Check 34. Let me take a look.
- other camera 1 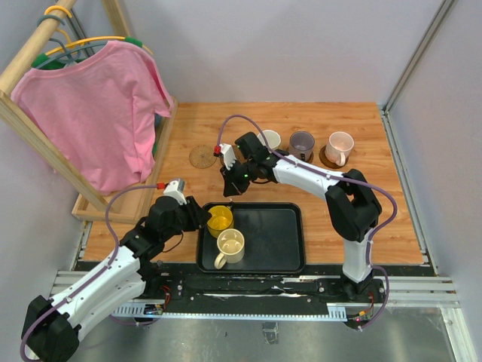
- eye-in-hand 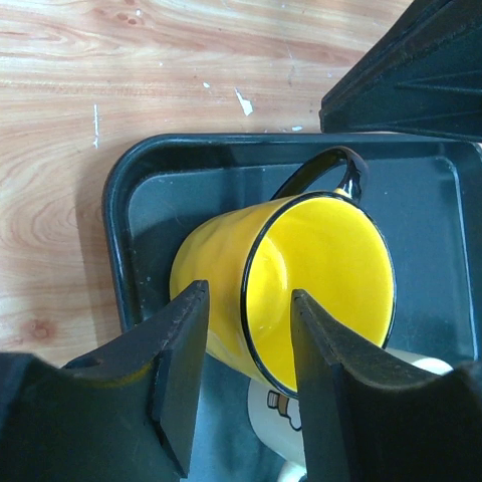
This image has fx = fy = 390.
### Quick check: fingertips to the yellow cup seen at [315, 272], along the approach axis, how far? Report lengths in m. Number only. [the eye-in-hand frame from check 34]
0.051

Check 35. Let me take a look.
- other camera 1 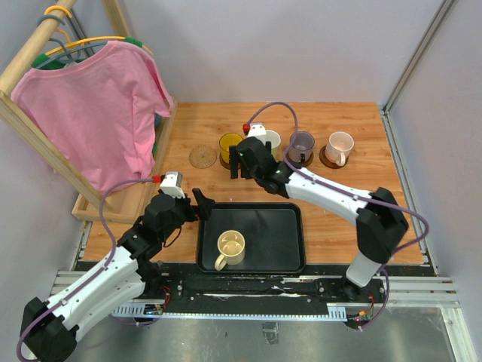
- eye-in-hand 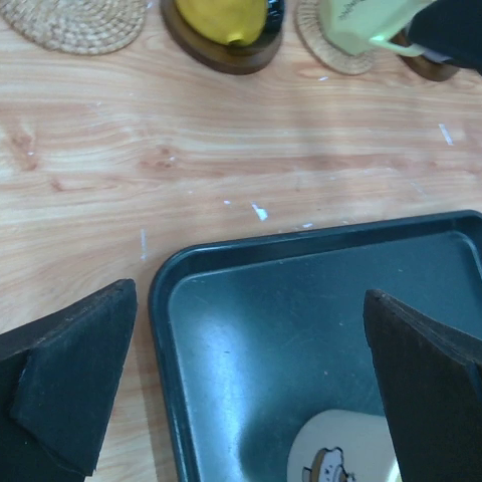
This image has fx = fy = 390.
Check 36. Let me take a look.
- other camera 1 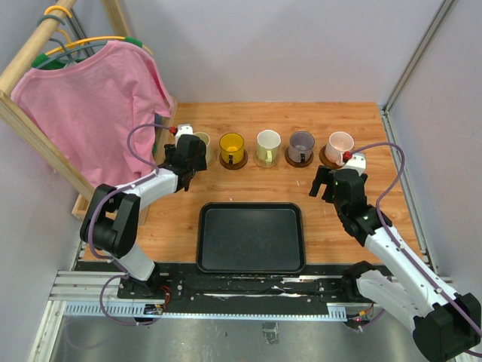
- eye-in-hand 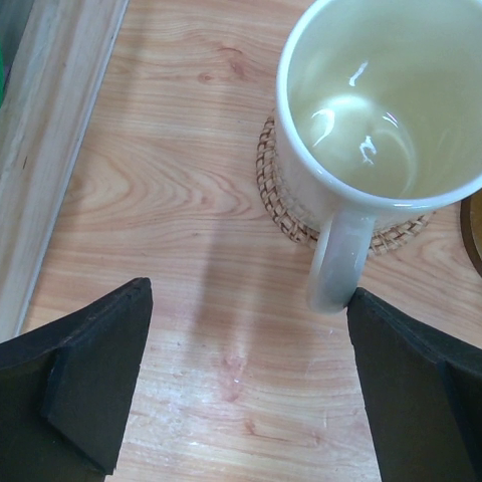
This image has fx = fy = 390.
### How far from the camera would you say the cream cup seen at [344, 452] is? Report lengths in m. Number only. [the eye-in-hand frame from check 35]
0.217

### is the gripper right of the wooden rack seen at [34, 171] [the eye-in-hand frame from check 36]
yes

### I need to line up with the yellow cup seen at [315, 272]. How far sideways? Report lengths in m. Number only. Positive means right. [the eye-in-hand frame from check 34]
+0.037

